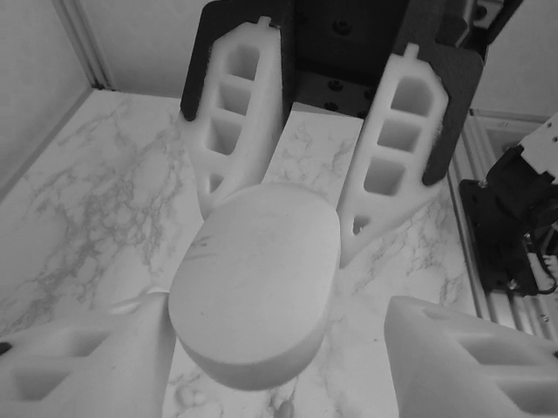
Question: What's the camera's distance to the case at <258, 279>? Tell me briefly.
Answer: It's about 8.1 cm away.

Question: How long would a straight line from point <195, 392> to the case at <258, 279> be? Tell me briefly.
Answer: Straight line: 35.2 cm.

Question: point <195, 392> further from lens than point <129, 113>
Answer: no

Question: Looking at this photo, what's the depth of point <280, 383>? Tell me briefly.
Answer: Somewhere near 7.7 cm.

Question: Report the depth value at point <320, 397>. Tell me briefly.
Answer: Its depth is about 36.9 cm.

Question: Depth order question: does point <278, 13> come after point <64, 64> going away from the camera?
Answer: no

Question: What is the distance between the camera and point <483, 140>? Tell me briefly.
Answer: 63.7 cm.

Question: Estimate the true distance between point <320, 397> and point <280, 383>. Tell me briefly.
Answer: The distance is about 33.9 cm.

